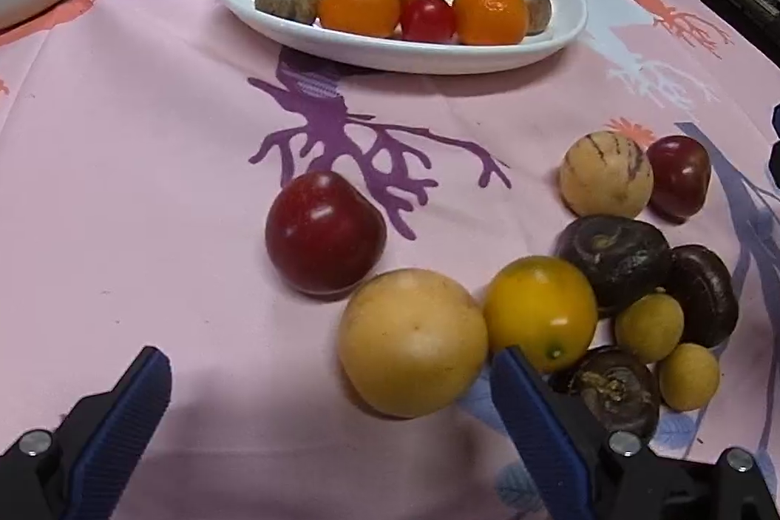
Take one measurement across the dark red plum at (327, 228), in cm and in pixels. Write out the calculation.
Physical size: about 3.7 cm
Edges: (281, 277), (361, 193)
Apparent size = sqrt((361 - 281)^2 + (277 - 193)^2) = 116 px
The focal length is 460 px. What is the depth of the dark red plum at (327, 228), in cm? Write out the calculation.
Distance from the camera = focal length * physical size / apparent size = 460 * 3.7 / 116 = 14.7 cm
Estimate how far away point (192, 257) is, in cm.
16.8
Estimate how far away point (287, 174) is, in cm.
19.0
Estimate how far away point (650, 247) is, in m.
0.133
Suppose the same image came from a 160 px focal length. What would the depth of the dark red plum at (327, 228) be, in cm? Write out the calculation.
Distance from the camera = focal length * physical size / apparent size = 160 * 3.7 / 116 = 5.1 cm
